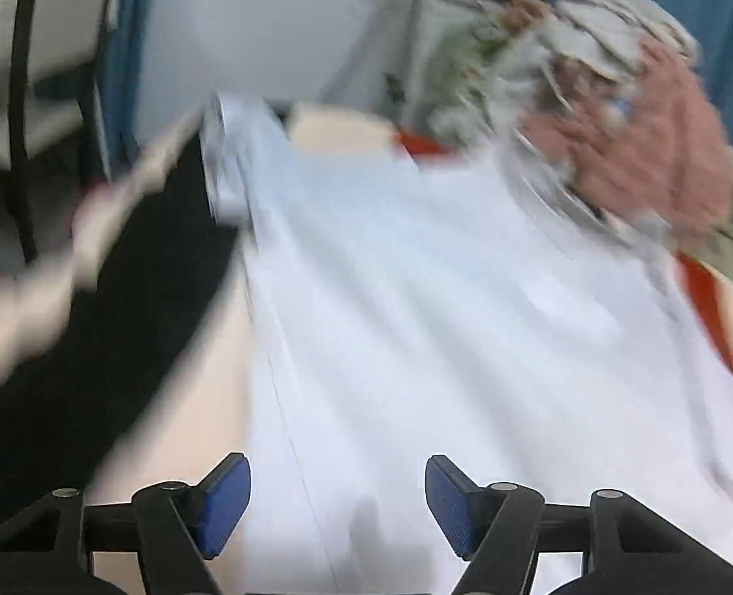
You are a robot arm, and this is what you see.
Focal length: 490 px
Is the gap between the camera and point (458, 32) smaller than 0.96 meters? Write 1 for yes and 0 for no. 0
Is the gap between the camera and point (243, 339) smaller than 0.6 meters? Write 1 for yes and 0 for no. 1
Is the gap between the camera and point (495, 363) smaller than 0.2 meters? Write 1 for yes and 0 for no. 0
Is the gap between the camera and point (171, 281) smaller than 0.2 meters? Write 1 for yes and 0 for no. 0
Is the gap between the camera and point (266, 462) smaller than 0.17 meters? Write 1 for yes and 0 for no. 0
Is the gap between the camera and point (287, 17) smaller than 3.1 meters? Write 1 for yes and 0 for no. 1
